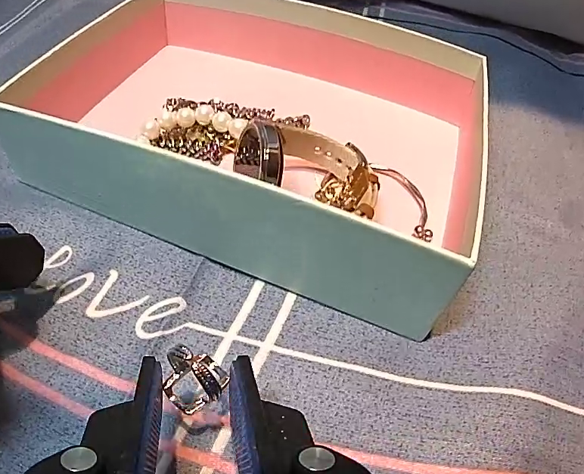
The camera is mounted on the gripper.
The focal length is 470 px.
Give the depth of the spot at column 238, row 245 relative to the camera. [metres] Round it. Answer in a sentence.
I'd say 0.17 m.
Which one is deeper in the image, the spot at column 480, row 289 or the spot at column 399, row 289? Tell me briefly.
The spot at column 480, row 289.
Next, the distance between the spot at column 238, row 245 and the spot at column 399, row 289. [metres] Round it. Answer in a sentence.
That's roughly 0.06 m.
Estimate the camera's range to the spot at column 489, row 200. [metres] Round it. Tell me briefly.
Maybe 0.21 m.
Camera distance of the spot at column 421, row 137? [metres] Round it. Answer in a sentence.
I'd say 0.24 m.
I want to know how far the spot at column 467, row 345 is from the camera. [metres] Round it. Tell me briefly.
About 0.16 m.
